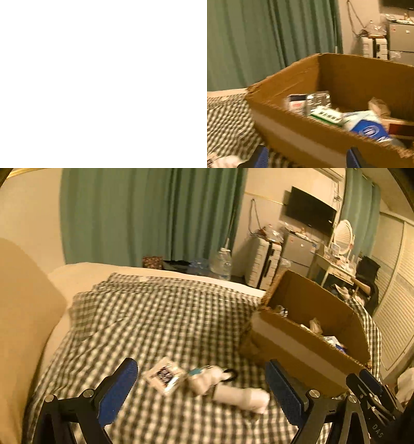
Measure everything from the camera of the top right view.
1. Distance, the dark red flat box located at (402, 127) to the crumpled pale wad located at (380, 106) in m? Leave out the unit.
0.118
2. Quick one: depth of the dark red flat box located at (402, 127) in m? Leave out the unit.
0.226
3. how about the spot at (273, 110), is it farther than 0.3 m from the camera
No
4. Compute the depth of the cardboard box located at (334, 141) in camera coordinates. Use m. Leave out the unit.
0.165
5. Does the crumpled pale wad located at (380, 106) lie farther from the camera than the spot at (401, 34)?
No
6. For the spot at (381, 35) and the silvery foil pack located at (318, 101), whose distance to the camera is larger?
spot at (381, 35)
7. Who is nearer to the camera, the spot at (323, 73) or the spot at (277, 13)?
spot at (323, 73)
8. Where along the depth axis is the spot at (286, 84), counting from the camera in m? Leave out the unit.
0.345
